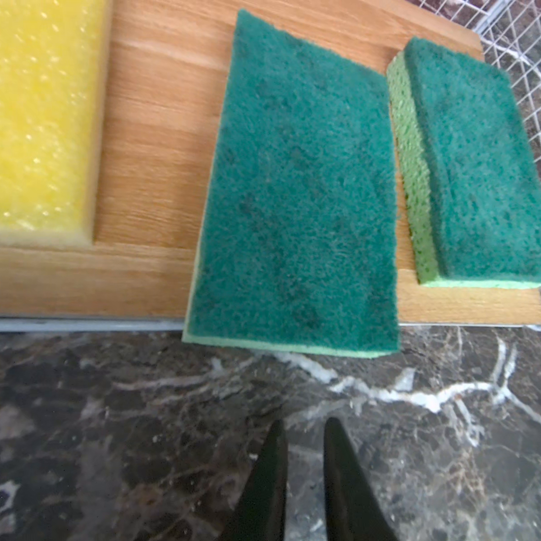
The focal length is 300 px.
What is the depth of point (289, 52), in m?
0.12
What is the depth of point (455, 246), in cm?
12.6
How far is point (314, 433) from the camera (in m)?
0.12
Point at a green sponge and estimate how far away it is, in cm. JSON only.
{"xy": [295, 265], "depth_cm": 9.8}
